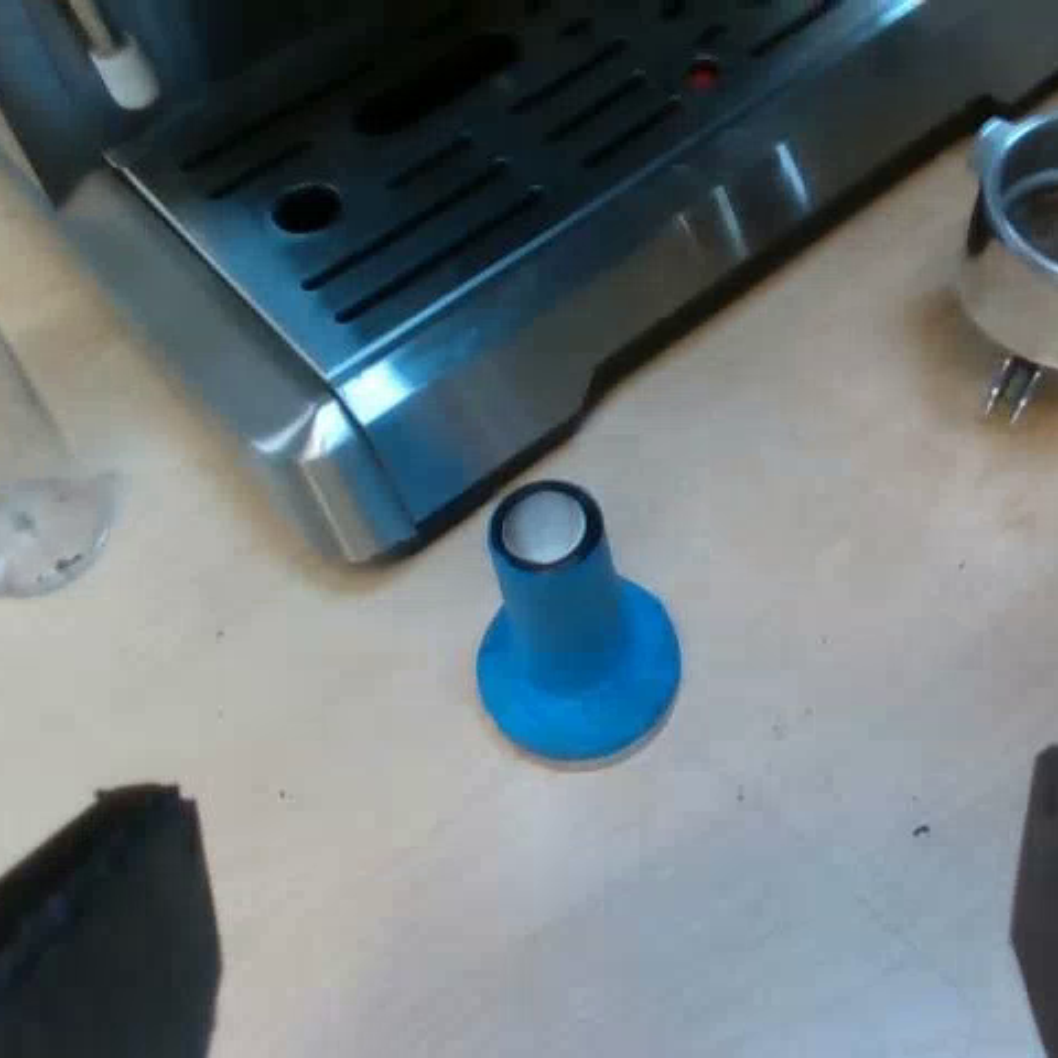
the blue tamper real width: 1.8 in.
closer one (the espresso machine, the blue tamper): The blue tamper.
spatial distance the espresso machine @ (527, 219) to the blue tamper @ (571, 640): 4.7 in.
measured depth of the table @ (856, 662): 13.1 in.
